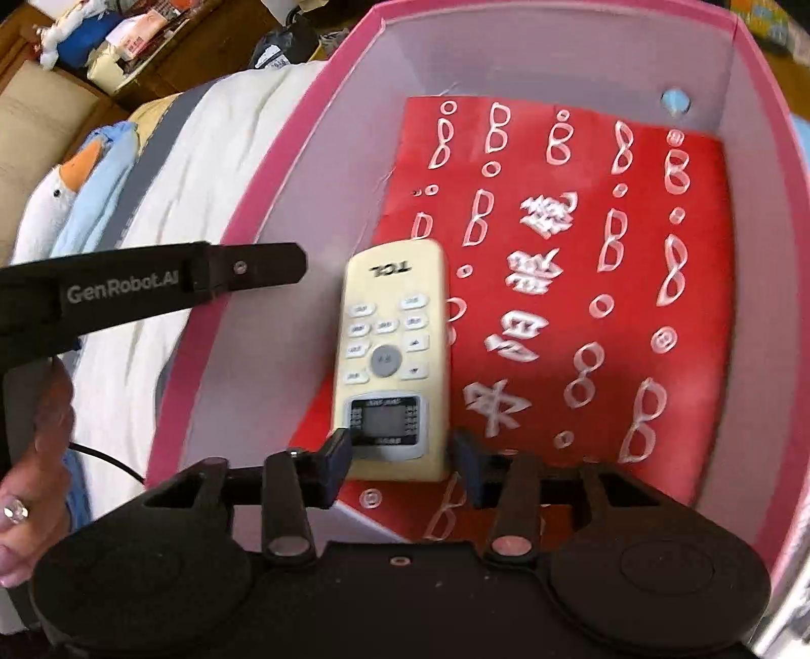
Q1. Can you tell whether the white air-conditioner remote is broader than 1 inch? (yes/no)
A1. yes

